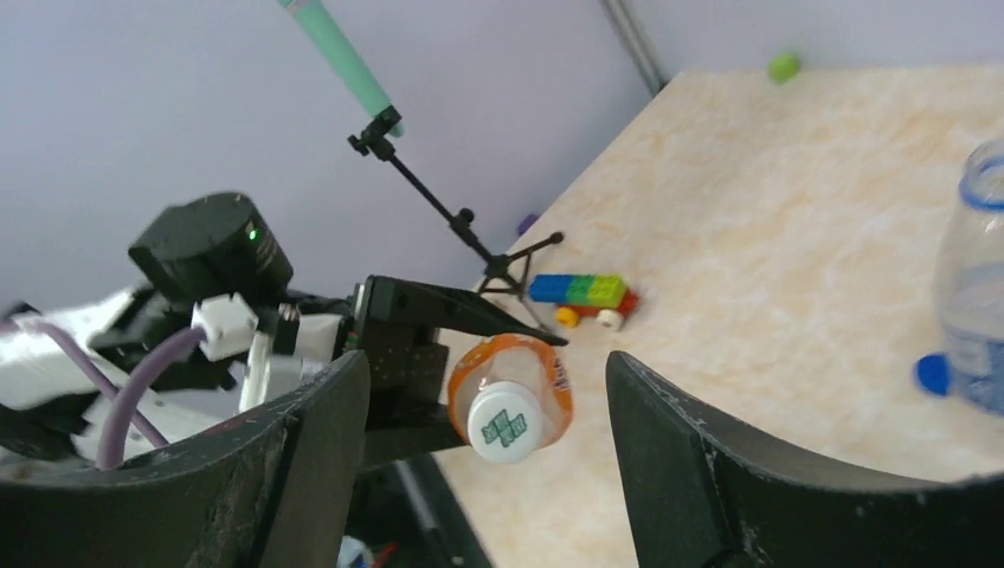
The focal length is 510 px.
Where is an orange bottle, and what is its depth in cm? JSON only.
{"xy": [507, 387], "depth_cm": 20.6}
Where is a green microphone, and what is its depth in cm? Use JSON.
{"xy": [353, 65], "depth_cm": 57.2}
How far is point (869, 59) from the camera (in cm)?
60.2
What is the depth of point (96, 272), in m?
0.65
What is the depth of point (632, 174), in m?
0.77
